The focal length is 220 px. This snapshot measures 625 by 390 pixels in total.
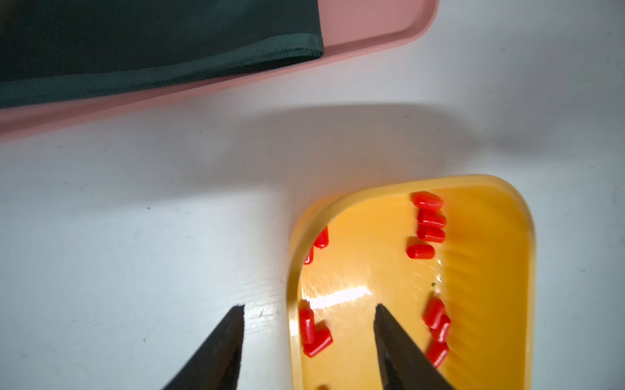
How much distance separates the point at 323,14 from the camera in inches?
6.10

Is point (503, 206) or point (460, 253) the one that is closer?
point (503, 206)

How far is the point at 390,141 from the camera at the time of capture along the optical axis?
7.13 inches

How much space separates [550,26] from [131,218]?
1.295ft

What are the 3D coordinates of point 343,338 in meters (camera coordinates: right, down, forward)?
(0.029, 0.117, 0.186)

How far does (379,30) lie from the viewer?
166 millimetres

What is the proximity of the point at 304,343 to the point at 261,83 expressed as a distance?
187 millimetres

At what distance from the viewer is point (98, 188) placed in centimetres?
13.5

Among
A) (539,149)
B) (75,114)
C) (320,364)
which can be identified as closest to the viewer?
(75,114)

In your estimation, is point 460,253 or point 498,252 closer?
point 498,252

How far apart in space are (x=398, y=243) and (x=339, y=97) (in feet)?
0.409

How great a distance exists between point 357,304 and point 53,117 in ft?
0.768

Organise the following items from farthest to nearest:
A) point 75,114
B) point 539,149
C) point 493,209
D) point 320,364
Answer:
point 539,149, point 320,364, point 493,209, point 75,114

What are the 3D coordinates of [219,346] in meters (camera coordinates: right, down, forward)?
(-0.029, 0.047, 0.071)

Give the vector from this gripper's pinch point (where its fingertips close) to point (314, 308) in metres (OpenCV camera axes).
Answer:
(0.004, 0.038, 0.081)

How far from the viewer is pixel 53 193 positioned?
130 millimetres

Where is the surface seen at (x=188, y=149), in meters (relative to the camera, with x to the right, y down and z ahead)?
(-0.080, -0.026, 0.145)

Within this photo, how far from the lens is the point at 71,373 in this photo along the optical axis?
5.57 inches

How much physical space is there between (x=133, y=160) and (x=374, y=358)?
239mm

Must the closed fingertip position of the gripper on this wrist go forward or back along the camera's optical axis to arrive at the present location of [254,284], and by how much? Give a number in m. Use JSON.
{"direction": "forward", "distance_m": 0.070}

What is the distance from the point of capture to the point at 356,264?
0.182 metres

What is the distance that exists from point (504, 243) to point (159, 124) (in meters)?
0.241

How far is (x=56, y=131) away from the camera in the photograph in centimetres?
12.7

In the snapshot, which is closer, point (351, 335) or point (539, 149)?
point (351, 335)

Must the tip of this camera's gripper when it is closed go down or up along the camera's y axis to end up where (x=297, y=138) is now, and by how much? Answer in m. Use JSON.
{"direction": "up", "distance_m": 0.087}

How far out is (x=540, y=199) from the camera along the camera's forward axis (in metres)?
0.231

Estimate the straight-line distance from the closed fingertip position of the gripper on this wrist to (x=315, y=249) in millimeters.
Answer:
77
